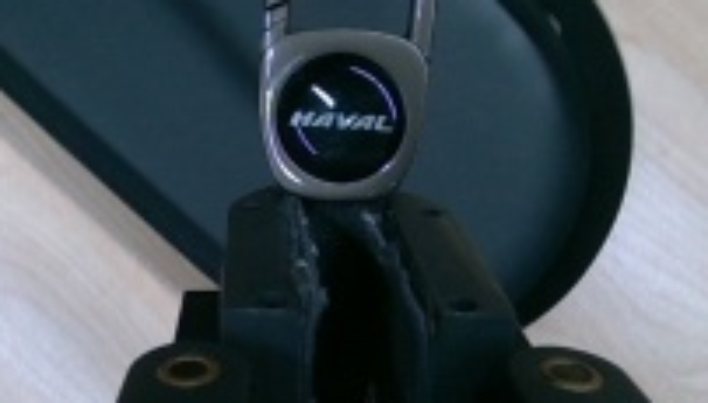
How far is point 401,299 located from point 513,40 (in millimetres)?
216

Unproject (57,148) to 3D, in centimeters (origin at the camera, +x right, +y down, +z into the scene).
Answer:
(-10.5, -1.9, 26.2)

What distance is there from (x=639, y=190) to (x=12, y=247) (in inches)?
8.91

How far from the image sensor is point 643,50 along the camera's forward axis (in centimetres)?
29.3

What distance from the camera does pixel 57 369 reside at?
25.7 centimetres

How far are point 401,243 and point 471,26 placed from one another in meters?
0.203

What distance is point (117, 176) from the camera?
261mm

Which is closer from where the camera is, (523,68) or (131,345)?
(131,345)

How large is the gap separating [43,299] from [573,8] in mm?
209

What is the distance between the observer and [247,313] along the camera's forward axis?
0.077 meters

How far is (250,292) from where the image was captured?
0.081 meters

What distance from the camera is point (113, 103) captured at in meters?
0.265

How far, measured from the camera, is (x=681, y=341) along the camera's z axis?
28.7 centimetres

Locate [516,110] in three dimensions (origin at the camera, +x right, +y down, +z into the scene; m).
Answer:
(0.058, -0.033, 0.284)

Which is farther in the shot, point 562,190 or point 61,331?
point 562,190

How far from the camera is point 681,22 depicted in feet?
0.970

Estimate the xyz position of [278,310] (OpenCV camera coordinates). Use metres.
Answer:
(-0.008, 0.011, 0.078)

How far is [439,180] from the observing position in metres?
0.279

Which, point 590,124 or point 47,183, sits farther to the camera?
point 590,124

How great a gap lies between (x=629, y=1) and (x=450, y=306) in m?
0.246

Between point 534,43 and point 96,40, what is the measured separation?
15.8 cm
